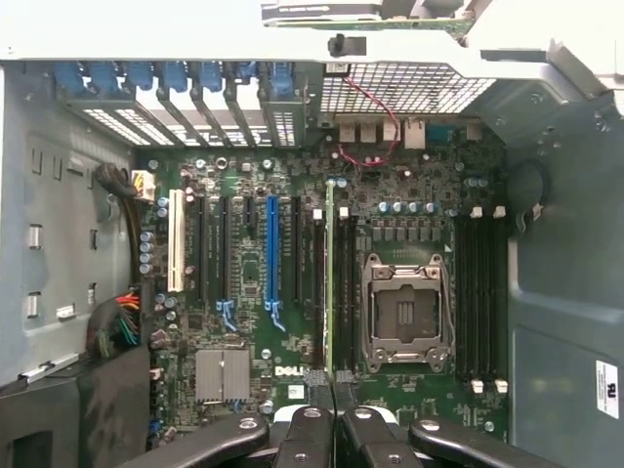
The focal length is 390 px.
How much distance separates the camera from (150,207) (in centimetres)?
33.7

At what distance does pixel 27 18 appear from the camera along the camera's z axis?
0.626 feet

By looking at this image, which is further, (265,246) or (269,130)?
(265,246)

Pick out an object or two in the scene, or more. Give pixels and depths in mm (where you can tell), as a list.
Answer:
- CPU socket (404,313): 333 mm
- ram (330,283)

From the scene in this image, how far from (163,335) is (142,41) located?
0.235m

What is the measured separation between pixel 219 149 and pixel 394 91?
0.160 meters

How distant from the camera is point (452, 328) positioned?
332 millimetres

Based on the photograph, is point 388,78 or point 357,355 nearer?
point 388,78

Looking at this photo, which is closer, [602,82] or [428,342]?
[602,82]

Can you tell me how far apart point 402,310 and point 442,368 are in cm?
6.3

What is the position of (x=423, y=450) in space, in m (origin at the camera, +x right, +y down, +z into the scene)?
(0.028, 0.055, 0.096)

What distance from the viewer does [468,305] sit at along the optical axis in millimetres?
336

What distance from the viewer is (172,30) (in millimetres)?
191

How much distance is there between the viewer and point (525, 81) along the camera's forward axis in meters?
0.223

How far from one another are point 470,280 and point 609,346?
120 millimetres

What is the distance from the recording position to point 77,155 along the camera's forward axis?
257 millimetres

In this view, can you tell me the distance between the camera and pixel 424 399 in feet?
1.091

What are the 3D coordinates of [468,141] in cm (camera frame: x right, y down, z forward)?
(13.9, -8.3, 34.3)
